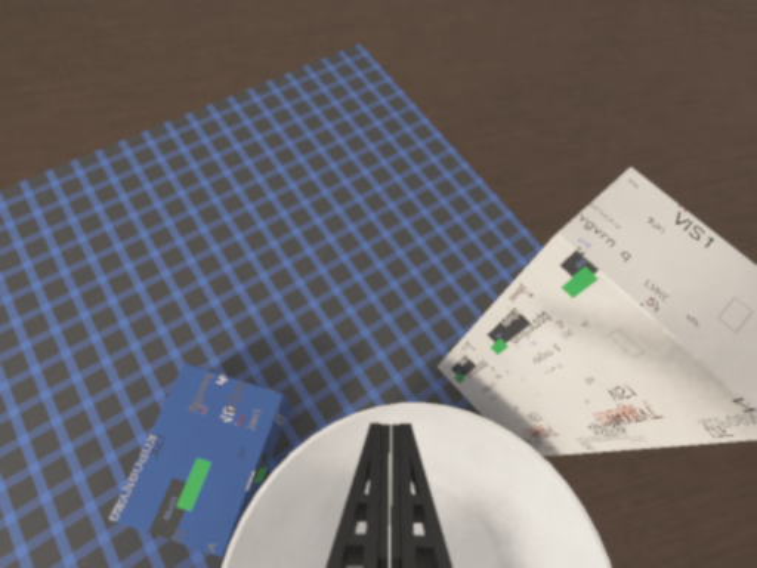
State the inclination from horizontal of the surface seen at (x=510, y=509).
Approximately 55 degrees

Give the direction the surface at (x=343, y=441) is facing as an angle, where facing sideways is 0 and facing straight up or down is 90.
Approximately 29 degrees

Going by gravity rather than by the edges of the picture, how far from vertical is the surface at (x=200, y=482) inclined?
Approximately 90 degrees

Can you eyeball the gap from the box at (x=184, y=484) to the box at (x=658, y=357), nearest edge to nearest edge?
Approximately 12.2 centimeters

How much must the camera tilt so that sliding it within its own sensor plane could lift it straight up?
Approximately 66 degrees

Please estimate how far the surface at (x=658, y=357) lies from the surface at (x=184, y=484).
Approximately 27.2 centimeters

